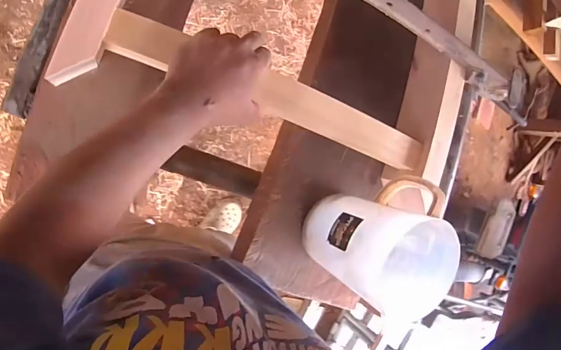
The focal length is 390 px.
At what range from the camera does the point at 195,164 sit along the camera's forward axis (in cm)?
56.8

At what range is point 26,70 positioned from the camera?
446 mm

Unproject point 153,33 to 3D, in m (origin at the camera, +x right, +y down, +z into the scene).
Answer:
(-0.137, -0.157, 0.397)

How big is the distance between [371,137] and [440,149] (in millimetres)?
130

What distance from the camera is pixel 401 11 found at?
489 mm

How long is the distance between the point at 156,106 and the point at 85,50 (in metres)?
0.106

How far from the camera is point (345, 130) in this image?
20.17 inches

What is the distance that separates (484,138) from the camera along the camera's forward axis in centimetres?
200.0

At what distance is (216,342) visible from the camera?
0.856ft

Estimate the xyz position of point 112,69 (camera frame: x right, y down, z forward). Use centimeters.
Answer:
(-20.9, -13.3, 44.7)

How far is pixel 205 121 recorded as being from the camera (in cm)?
40.2

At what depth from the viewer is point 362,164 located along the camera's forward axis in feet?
2.069

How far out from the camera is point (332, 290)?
24.97 inches

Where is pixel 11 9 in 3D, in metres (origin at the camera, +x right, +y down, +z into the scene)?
(-0.886, -0.554, 1.000)

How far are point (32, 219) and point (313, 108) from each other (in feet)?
1.152
